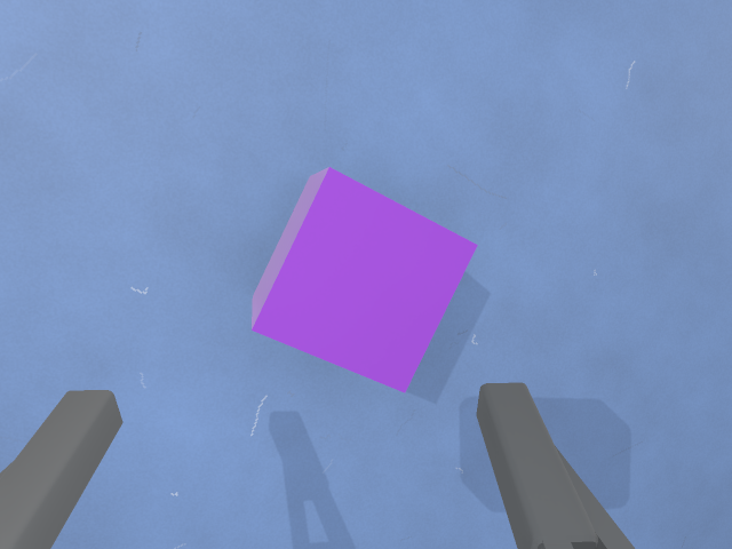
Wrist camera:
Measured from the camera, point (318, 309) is 11 cm away.
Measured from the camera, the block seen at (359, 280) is 11 cm away.
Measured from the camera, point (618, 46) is 16 cm away.
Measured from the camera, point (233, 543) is 16 cm away.
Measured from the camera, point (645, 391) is 19 cm away.
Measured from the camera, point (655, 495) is 19 cm away.
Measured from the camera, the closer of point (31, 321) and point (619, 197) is point (31, 321).
